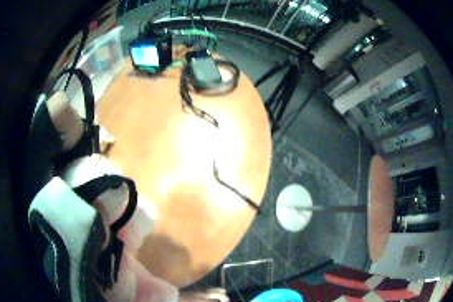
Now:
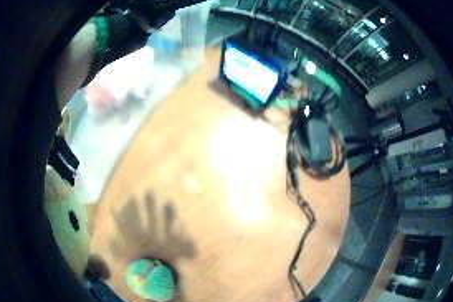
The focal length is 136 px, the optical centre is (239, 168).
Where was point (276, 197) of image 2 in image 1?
[174, 114]
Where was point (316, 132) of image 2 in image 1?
[200, 65]
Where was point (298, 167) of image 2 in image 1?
[189, 92]
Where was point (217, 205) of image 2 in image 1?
[132, 132]
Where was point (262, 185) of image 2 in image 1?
[161, 110]
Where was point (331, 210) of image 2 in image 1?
[239, 115]
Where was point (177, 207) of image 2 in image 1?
[110, 142]
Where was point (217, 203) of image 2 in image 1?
[132, 131]
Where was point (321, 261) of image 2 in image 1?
[252, 166]
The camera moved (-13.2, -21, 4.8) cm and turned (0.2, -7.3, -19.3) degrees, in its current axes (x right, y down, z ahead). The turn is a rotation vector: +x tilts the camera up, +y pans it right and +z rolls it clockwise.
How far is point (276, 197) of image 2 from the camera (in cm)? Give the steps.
In image 1: (174, 114)
Lens distortion: too large to triangulate
Depth ≈ 23.6 cm
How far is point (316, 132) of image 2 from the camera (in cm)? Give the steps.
In image 1: (200, 65)
Lens distortion: too large to triangulate
Depth ≈ 24.3 cm
